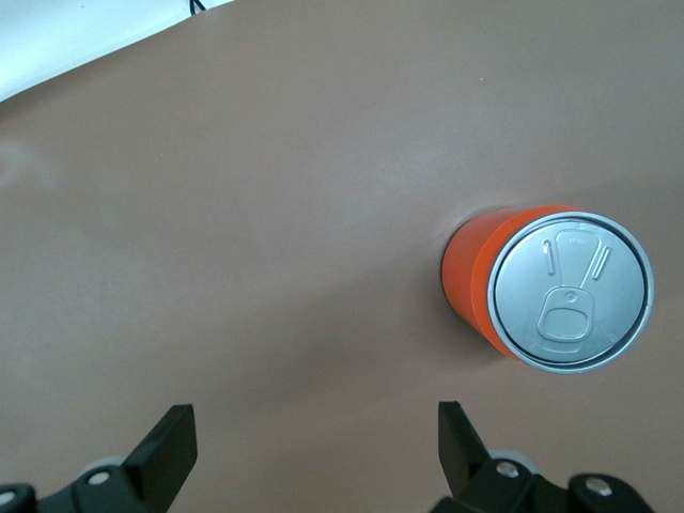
How far off is the orange can located at <545, 289> from the hand's fingertips? No need to be exact.
roughly 0.33 metres
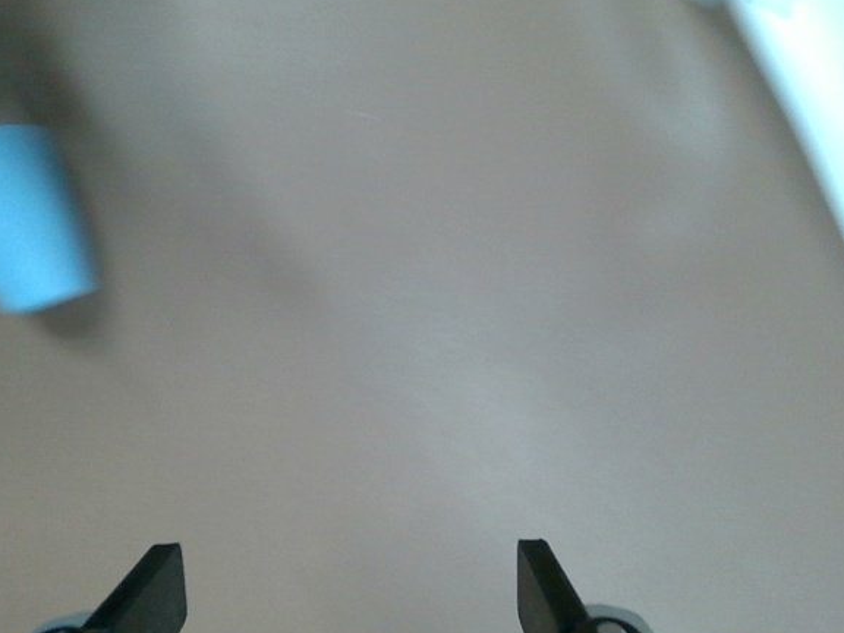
How far off is the cup located at <5, 210> from the hand's fingertips? No need to be exact.
roughly 0.32 metres
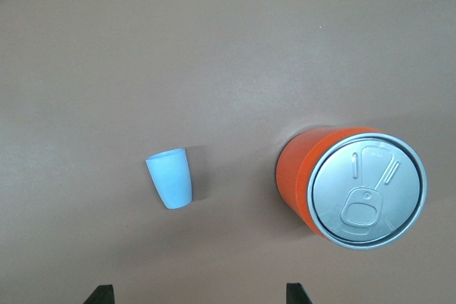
How far off is the cup located at <170, 179> from the hand's fingertips? No need to be exact.
roughly 0.40 metres
